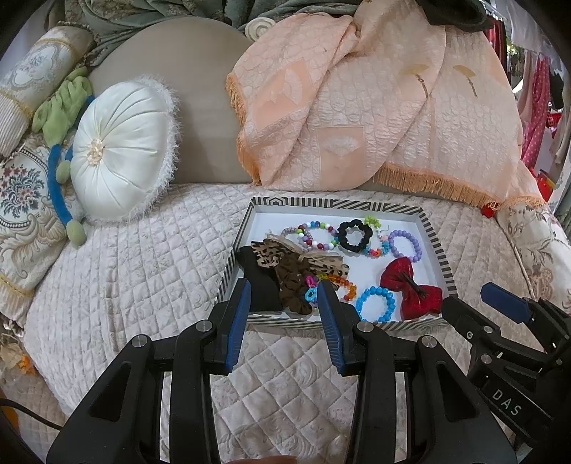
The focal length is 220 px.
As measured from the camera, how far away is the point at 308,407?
18.4cm

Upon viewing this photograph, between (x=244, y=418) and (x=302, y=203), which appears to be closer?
(x=244, y=418)

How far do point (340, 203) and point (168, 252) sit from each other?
32.7 cm

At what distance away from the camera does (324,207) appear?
396mm

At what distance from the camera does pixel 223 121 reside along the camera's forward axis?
1.501 ft

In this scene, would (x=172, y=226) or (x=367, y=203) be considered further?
(x=172, y=226)

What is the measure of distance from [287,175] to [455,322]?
1.403 ft

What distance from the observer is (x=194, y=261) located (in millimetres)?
350

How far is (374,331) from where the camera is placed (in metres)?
0.073

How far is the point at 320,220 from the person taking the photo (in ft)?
1.302

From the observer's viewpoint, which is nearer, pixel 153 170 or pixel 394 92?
pixel 394 92

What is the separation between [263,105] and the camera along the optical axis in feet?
1.238

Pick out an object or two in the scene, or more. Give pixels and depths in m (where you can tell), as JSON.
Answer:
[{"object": "leopard-print bow", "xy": [296, 257], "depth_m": 0.298}, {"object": "peach fringed throw", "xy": [357, 106], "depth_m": 0.364}, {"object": "red bow", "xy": [410, 289], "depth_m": 0.264}, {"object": "black scrunchie", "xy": [354, 234], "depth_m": 0.368}, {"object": "blue bead bracelet", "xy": [376, 303]}, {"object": "multicolour bead bracelet", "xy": [317, 235]}]

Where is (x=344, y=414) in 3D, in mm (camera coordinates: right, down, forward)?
(67, 196, 171)

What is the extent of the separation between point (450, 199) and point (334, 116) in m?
0.350

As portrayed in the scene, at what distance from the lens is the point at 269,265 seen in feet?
0.931

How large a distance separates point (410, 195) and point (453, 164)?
0.444 ft

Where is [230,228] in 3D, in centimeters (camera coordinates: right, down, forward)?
(-9.6, -1.0, 39.9)
